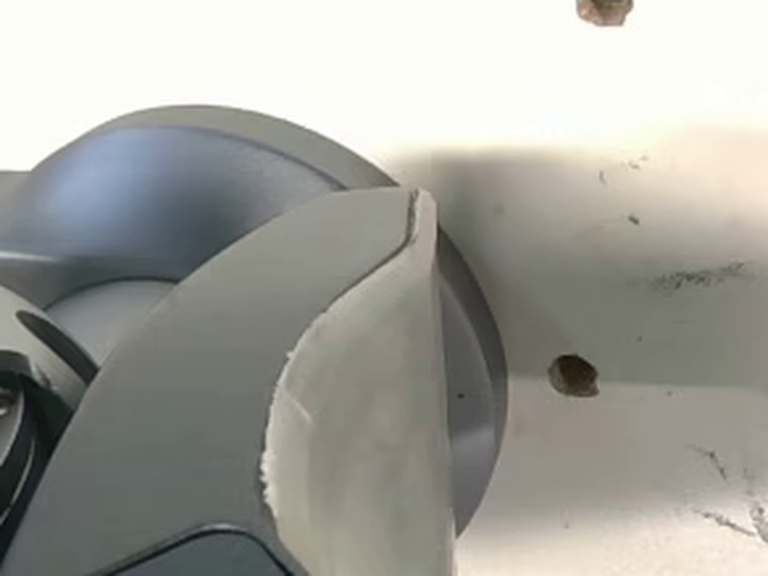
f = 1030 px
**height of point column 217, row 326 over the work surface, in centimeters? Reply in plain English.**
Measured up from the work surface, point column 217, row 326 is at 8.8 cm.

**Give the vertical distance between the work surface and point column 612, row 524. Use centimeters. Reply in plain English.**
Point column 612, row 524 is 0.0 cm above the work surface.

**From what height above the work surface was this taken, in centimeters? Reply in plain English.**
The camera is 15.8 cm above the work surface.

